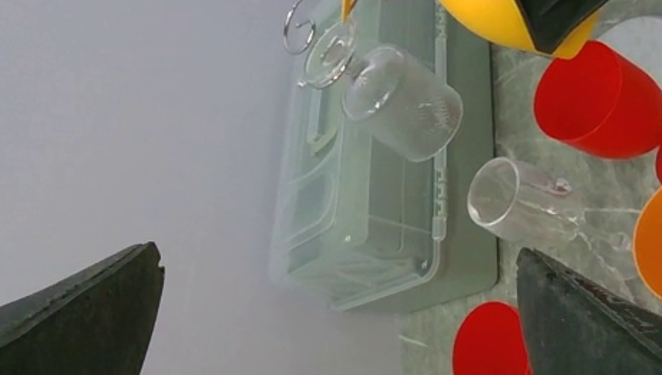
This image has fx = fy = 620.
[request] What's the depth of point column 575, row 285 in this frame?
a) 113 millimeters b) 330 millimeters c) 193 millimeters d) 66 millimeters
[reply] a
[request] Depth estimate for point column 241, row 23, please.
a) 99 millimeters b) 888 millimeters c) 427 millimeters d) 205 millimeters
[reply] b
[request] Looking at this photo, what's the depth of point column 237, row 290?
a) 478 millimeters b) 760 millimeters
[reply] b
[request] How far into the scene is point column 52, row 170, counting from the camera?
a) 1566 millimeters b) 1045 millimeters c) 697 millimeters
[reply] c
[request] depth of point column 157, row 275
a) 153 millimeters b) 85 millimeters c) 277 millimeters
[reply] a
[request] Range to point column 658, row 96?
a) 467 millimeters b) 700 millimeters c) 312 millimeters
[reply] a
